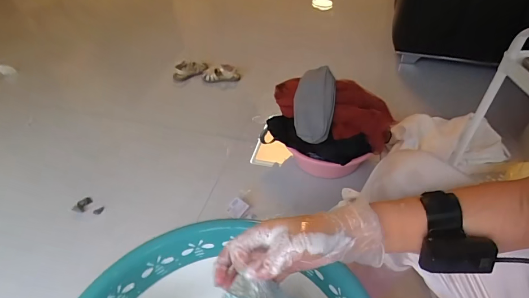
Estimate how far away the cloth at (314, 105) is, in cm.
91.2
